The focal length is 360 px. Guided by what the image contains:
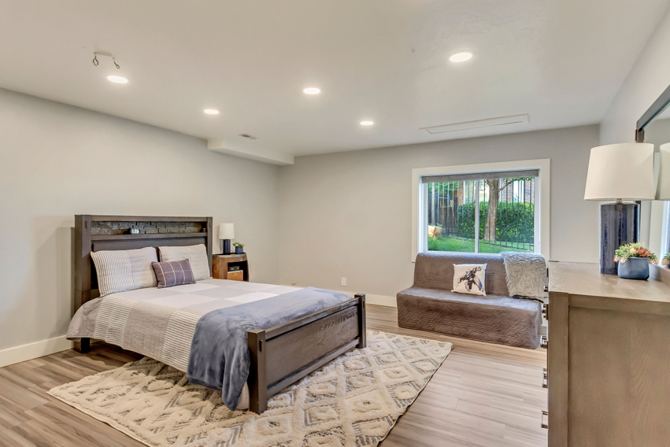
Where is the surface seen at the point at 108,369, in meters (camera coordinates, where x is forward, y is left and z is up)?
(3.04, 1.99, -1.28)

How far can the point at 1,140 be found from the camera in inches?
119

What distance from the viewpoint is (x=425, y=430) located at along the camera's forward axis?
231 centimetres

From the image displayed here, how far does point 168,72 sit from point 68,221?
1969 millimetres

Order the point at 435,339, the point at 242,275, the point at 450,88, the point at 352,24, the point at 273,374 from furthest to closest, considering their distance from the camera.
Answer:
1. the point at 242,275
2. the point at 435,339
3. the point at 450,88
4. the point at 273,374
5. the point at 352,24

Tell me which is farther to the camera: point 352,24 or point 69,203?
point 69,203

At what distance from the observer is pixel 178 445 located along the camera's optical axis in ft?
6.69

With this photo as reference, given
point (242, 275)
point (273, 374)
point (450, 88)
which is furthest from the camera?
point (242, 275)

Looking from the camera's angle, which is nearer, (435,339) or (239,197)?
(435,339)

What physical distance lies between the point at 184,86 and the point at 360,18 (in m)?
1.73

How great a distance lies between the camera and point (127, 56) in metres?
2.42

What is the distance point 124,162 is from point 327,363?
3.12m

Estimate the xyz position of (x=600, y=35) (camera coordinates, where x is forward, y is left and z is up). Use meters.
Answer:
(2.33, -1.60, 1.14)

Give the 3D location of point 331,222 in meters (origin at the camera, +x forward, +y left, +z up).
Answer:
(6.06, 0.09, 0.02)

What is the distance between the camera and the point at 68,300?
351cm

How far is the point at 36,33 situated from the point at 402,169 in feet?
14.5

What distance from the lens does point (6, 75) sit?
8.89ft

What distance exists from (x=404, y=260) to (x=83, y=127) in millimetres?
4369

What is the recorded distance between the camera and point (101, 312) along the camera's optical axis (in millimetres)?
3229

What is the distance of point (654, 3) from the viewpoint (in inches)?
78.2

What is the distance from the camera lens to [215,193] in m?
5.17

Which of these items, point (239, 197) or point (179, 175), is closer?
point (179, 175)

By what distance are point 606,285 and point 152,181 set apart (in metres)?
4.36
